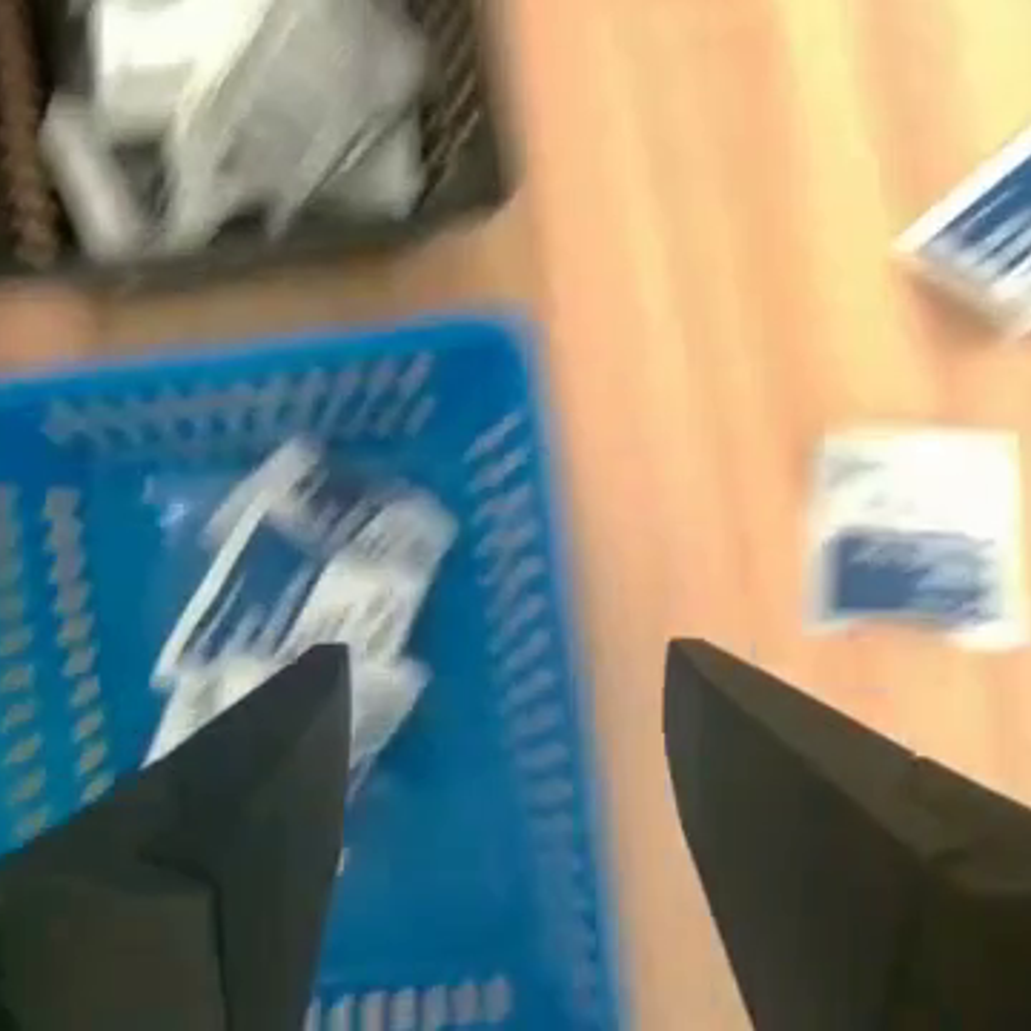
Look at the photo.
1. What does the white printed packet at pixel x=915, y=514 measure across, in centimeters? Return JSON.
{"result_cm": 5.2}
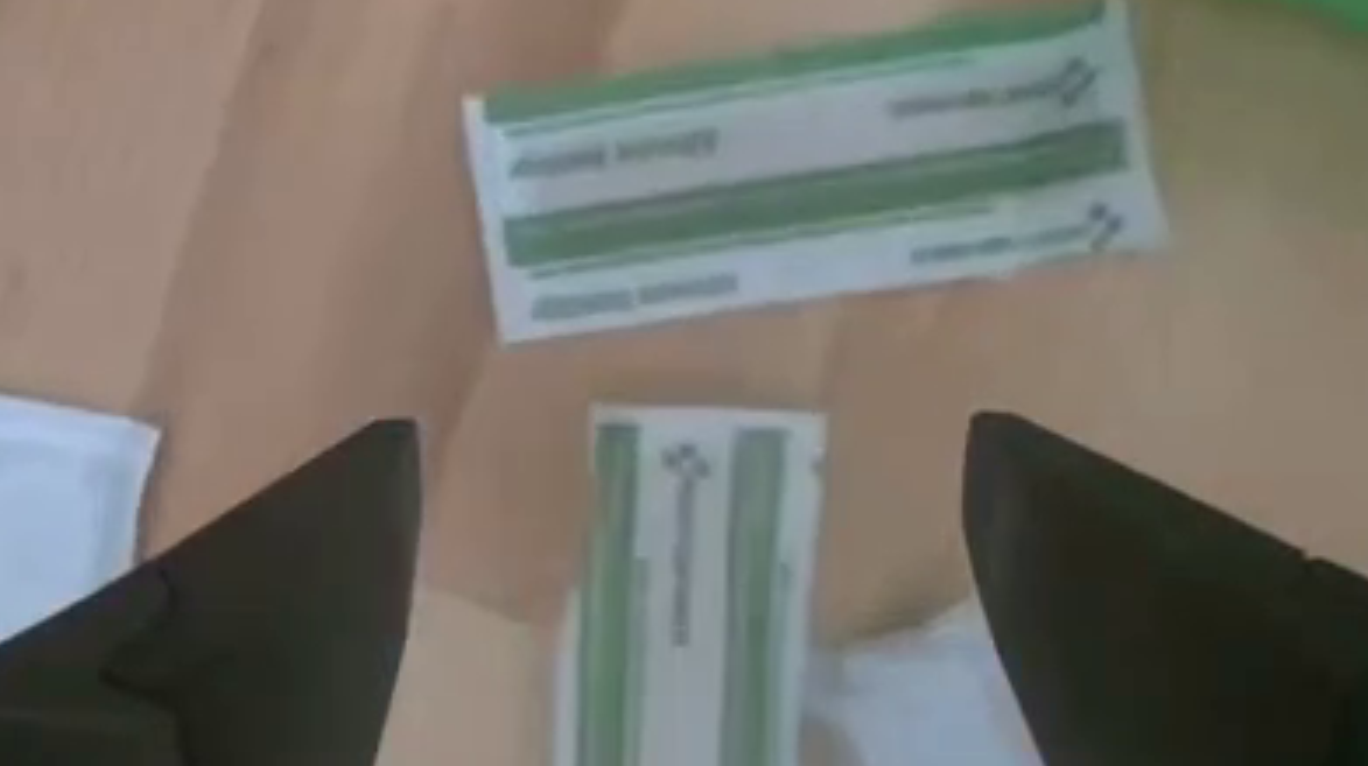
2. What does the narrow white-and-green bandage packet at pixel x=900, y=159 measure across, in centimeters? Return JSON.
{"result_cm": 3.3}
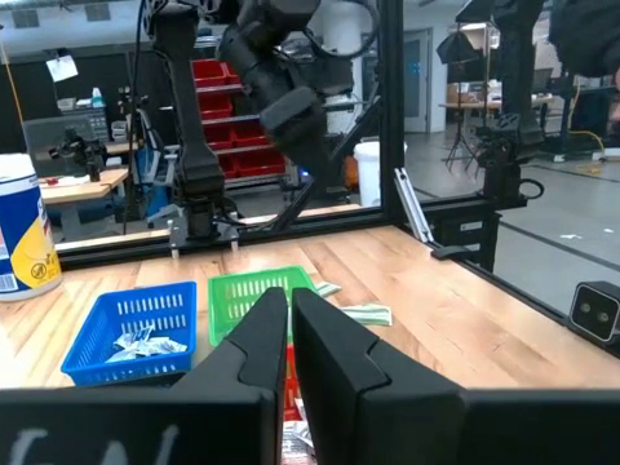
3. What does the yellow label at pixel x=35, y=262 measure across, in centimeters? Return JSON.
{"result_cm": 6.4}
